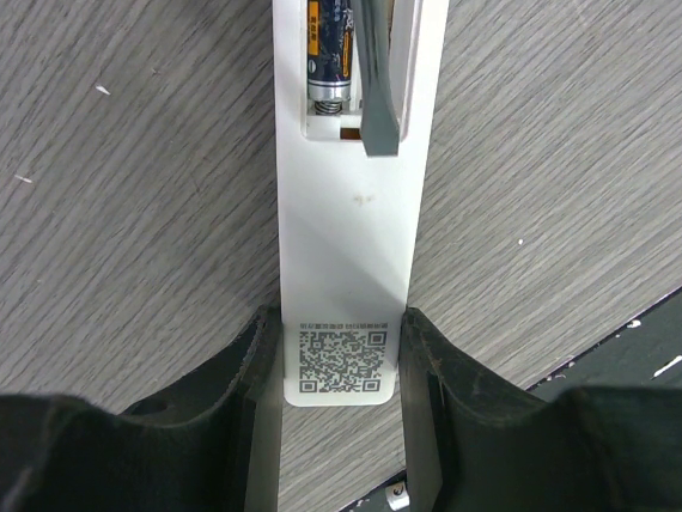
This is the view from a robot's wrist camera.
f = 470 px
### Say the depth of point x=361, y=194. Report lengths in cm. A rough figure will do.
11 centimeters.

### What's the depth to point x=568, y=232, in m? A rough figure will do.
I'd say 0.15 meters.

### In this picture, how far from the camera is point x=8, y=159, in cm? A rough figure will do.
Looks like 12 centimeters.

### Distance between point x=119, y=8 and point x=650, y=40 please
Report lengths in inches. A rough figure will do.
It's about 5 inches.

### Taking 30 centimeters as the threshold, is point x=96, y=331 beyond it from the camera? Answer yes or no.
no

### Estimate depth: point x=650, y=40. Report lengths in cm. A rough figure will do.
I'd estimate 12 centimeters.

